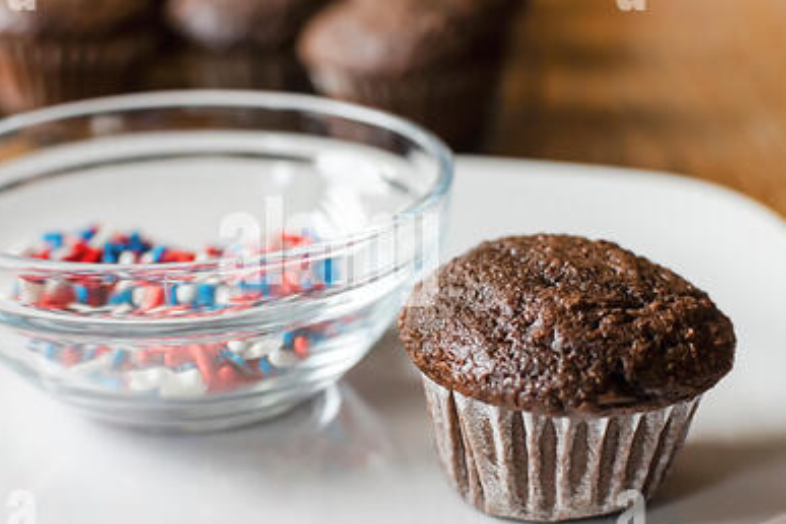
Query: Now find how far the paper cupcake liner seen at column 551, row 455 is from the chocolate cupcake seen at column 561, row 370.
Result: About 0.6 inches, straight-line.
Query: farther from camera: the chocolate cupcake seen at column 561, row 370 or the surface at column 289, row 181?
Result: That's the surface at column 289, row 181.
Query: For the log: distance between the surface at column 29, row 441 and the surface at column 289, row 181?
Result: Roughly 3.8 inches.
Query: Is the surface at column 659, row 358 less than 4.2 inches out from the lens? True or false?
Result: False.
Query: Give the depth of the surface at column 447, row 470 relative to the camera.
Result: 10.8 inches, roughly.
